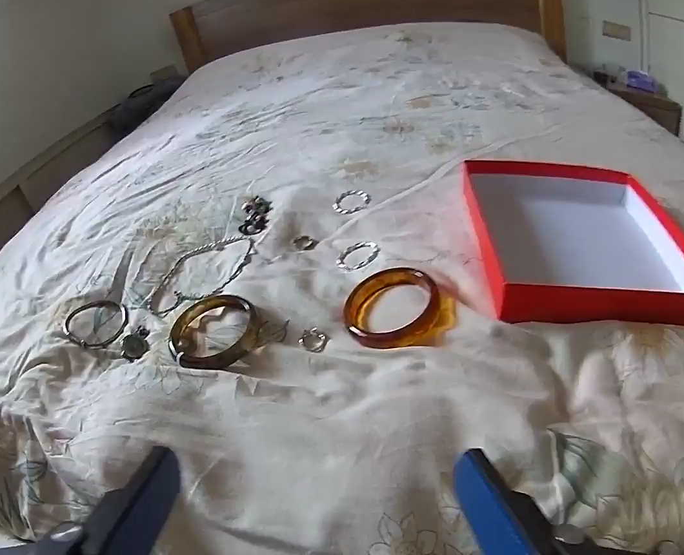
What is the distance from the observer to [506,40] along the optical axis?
1.228 meters

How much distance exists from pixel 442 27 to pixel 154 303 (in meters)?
1.520

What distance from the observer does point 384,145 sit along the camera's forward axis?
1.814ft

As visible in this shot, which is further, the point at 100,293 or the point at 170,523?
the point at 100,293

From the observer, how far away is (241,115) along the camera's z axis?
3.053ft

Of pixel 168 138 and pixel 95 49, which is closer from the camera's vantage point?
pixel 168 138

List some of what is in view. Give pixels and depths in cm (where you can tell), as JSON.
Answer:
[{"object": "amber bangle", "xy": [392, 308]}, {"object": "open red box", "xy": [584, 240], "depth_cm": 33.2}, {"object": "metal bangle", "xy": [96, 322]}, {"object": "wooden headboard", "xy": [366, 2]}, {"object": "chain necklace", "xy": [204, 272]}, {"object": "darker brown bangle", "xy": [214, 330]}]

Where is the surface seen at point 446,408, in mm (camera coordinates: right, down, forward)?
(61, 73, 214)

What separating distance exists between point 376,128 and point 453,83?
1.386 feet

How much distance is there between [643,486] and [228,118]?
104.7 centimetres

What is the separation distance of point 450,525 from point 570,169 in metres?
0.385

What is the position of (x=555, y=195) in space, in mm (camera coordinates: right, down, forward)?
(237, -100, 395)

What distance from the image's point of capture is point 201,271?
1.322ft

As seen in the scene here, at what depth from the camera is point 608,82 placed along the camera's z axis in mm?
1359

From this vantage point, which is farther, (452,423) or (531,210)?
(531,210)

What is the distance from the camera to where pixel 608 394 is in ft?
0.678

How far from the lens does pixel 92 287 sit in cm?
38.8

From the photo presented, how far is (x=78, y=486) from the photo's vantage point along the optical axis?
0.192 metres
